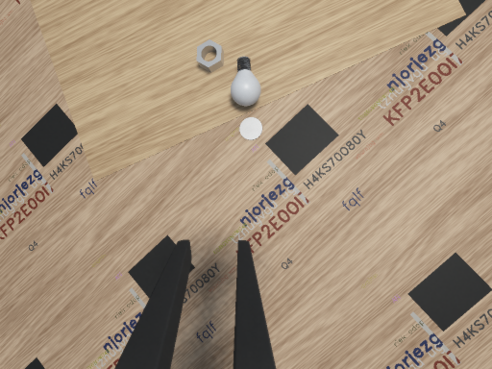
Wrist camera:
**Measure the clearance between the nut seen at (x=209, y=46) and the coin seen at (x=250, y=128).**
0.06 m

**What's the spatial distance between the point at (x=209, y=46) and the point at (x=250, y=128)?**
0.09 m

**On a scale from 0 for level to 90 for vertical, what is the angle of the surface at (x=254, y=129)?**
0°

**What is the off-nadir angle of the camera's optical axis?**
8°

